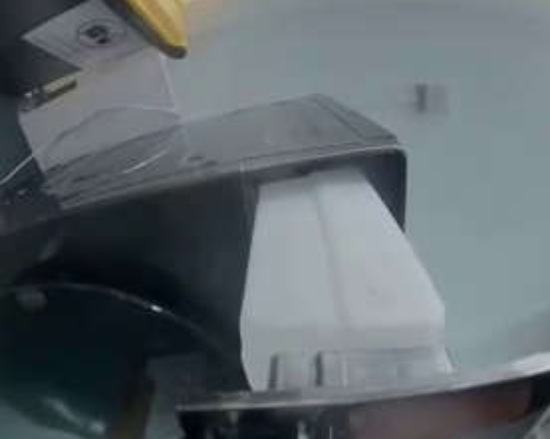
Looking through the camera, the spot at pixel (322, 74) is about 89.3 centimetres away.
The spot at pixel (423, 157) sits 98.2 centimetres from the camera.
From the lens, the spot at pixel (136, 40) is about 67.1 centimetres away.
